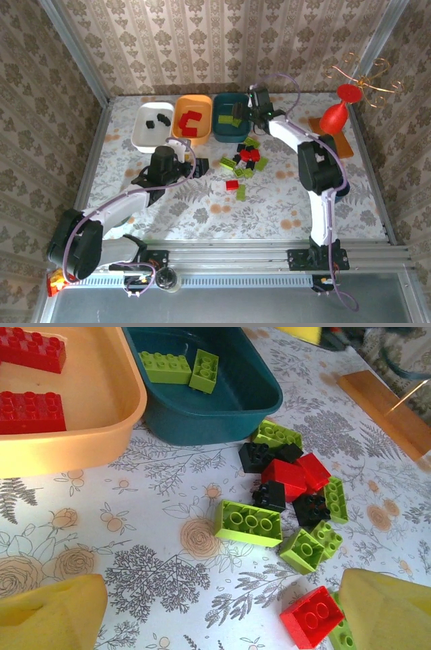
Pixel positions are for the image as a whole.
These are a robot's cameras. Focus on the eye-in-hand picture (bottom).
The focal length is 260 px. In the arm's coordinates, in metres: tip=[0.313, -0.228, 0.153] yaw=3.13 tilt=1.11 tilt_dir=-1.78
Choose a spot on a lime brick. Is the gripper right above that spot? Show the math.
Lime brick: at (248, 522)
Spot straight below the gripper: (159, 632)
Error right in the picture ≈ 0.076 m
Error up in the picture ≈ 0.099 m
Picture right, in the arm's axes = (cos(yaw), sin(yaw)) = (cos(3.13), sin(3.13)) = (-1.000, 0.012)
Picture up, in the arm's axes = (-sin(yaw), cos(yaw)) = (-0.012, -1.000)
Move = error right · picture right + error up · picture up = 0.076 · (-1.000, 0.012) + 0.099 · (-0.012, -1.000) = (-0.077, -0.098) m
Goal = tip + move = (0.313, -0.228) + (-0.077, -0.098) = (0.236, -0.326) m
Distance to move = √((-0.077)² + (-0.098)²) = 0.125 m
Lined up (within 0.02 m)? 0.125 ≥ 0.02, so no
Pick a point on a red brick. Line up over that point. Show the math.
Red brick: at (311, 617)
Spot straight below the gripper: (159, 632)
Error right in the picture ≈ 0.126 m
Error up in the picture ≈ 0.012 m
Picture right, in the arm's axes = (cos(yaw), sin(yaw)) = (cos(3.13), sin(3.13)) = (-1.000, 0.012)
Picture up, in the arm's axes = (-sin(yaw), cos(yaw)) = (-0.012, -1.000)
Move = error right · picture right + error up · picture up = 0.126 · (-1.000, 0.012) + 0.012 · (-0.012, -1.000) = (-0.126, -0.010) m
Goal = tip + move = (0.313, -0.228) + (-0.126, -0.010) = (0.187, -0.238) m
Distance to move = √((-0.126)² + (-0.010)²) = 0.126 m
Lined up before the move (within 0.02 m)? 0.126 ≥ 0.02, so no
